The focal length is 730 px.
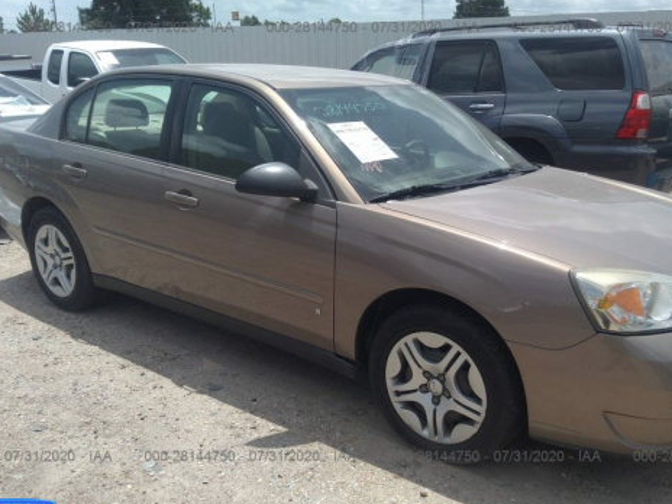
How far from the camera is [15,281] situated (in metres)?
5.84

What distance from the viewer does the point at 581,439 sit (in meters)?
2.76

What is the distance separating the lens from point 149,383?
4037mm

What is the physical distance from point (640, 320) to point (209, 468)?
1908mm

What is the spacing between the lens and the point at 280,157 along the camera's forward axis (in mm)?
3636

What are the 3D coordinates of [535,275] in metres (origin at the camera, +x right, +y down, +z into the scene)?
(0.77, 0.09, 2.76)

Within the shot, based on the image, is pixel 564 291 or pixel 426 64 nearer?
pixel 564 291

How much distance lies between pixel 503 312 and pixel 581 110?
4052 mm

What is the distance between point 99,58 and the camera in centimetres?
1070

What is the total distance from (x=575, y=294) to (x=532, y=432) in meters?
0.62

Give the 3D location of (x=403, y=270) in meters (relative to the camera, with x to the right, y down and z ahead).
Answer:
(0.29, 0.08, 3.09)

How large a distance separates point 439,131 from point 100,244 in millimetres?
2178

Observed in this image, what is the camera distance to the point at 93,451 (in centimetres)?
337

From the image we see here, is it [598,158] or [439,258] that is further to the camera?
[598,158]

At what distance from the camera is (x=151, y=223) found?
4200 mm

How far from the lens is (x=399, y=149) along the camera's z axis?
3.74m

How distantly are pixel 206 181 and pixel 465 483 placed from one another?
202cm

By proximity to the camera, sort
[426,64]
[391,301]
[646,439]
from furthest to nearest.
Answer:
[426,64] > [391,301] > [646,439]

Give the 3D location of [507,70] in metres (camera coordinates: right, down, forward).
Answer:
(1.61, -1.70, 6.81)

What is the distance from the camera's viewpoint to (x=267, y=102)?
3733 millimetres

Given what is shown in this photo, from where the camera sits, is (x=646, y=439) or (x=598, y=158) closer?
(x=646, y=439)

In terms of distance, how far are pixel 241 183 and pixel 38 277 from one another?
2.53m

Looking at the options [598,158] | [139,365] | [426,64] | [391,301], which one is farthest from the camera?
[426,64]
